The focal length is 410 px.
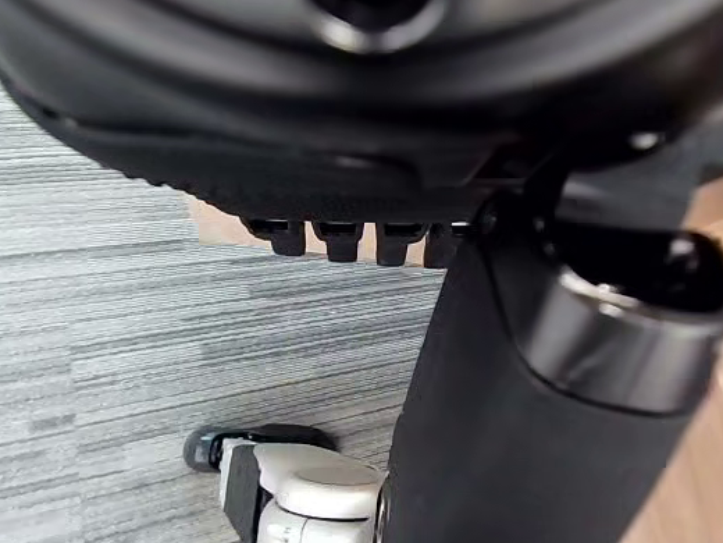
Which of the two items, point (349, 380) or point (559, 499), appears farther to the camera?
point (349, 380)

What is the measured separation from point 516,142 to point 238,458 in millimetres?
341

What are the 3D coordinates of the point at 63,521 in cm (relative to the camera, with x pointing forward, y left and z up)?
(49.2, 35.7, -29.9)

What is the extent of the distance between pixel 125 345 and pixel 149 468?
6.32 inches

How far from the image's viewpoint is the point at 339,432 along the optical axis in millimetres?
587

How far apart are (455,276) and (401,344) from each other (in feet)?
1.919

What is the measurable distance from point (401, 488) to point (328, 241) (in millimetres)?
85

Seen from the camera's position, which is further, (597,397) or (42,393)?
(42,393)

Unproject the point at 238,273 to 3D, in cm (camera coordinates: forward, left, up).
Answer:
(61.6, 18.1, -0.4)

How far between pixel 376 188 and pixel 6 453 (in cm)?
65.3

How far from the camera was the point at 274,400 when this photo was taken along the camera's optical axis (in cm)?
58.0

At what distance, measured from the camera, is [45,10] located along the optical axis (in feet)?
0.129

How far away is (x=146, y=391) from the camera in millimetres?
549

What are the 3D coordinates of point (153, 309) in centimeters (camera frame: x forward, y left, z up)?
(57.8, 28.6, -5.3)

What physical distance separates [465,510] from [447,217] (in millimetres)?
51

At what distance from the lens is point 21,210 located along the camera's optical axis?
577 mm

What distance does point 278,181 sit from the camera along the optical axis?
6.3cm

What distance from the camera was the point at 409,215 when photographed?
0.080 meters

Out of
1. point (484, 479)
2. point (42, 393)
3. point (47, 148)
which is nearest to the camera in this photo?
point (484, 479)

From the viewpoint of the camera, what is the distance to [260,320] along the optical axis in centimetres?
60.4

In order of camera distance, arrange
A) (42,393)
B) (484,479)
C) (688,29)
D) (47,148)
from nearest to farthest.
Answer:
(688,29) < (484,479) < (42,393) < (47,148)

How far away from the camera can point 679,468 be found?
60.5cm

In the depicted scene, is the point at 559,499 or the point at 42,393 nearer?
the point at 559,499
